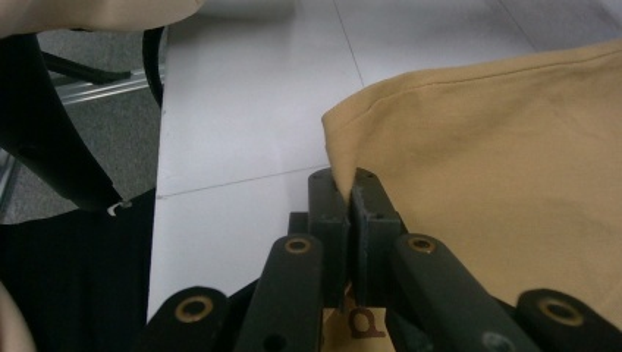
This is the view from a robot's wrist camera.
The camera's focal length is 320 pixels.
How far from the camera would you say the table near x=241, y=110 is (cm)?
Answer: 16.5cm
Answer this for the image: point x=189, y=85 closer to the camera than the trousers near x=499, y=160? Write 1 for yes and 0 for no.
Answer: 0
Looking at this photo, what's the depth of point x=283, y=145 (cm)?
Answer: 15.3cm
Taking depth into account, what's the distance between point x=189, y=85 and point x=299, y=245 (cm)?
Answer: 13.8cm
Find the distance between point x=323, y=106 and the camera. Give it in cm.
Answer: 16.2cm
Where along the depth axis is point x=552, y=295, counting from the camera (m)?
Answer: 0.058m
